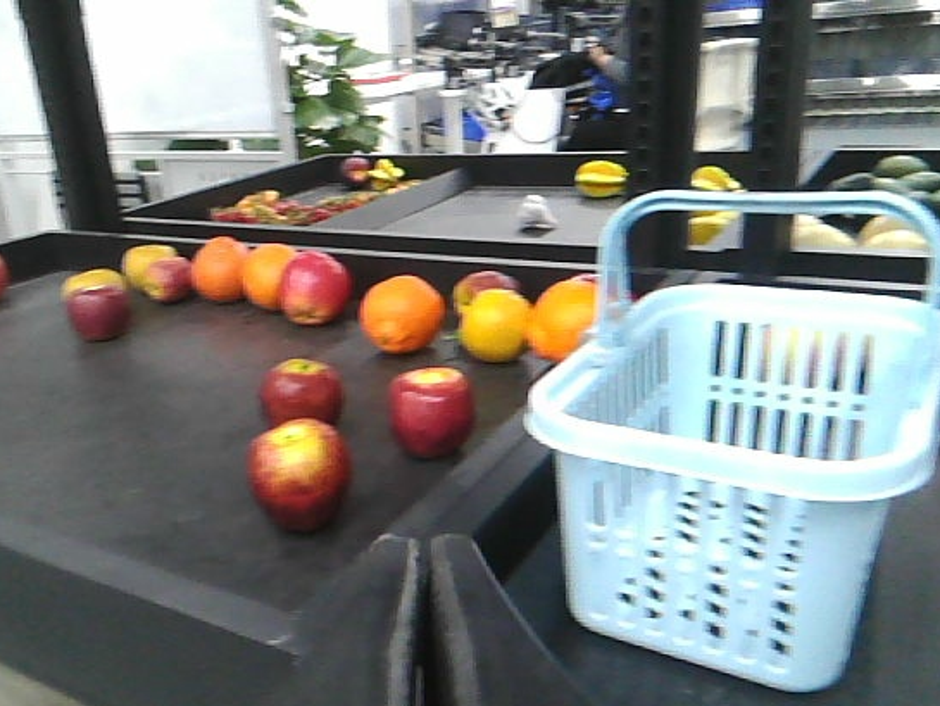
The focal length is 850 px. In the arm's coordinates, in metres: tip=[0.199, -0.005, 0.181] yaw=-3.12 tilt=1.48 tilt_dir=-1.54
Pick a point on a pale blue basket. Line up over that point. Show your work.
Pale blue basket: at (745, 468)
Going straight down, the gripper lands: below the image
Error right in the image ≈ 0.146 m
Error up in the image ≈ 0.248 m
Image right, in the arm's axes = (cos(yaw), sin(yaw)) = (cos(-3.12), sin(-3.12)) = (-1.000, -0.022)
Image up, in the arm's axes = (-sin(yaw), cos(yaw)) = (0.022, -1.000)
Move = error right × image right + error up × image up = 0.146 × (-1.000, -0.022) + 0.248 × (0.022, -1.000) = (-0.141, -0.251) m
Target = tip + move = (0.199, -0.005) + (-0.141, -0.251) = (0.058, -0.256) m
Distance to move = √((-0.141)² + (-0.251)²) = 0.288 m
Lined up before moving (within 0.02 m)? 0.288 ≥ 0.02, so no
